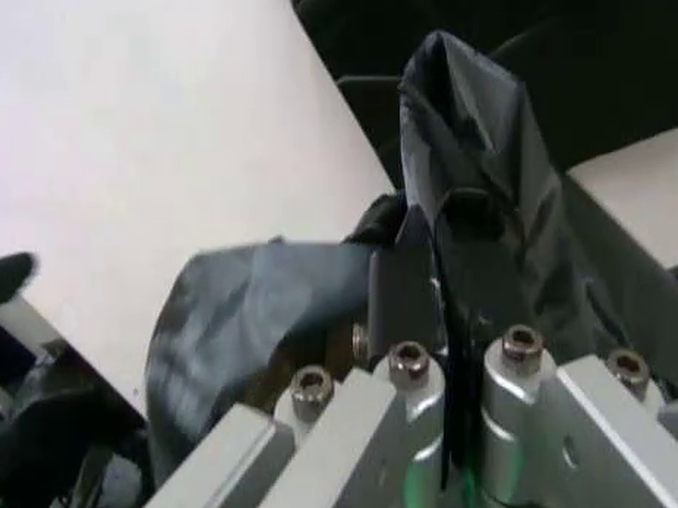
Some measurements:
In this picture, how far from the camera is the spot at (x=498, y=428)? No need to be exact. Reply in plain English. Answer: Roughly 9 centimetres.
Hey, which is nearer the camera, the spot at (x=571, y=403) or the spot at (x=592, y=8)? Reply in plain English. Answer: the spot at (x=571, y=403)
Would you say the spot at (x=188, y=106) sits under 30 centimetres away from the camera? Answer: no
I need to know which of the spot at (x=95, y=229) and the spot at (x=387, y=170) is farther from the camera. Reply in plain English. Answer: The spot at (x=95, y=229) is further away.
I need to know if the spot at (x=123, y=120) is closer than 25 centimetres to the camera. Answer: no
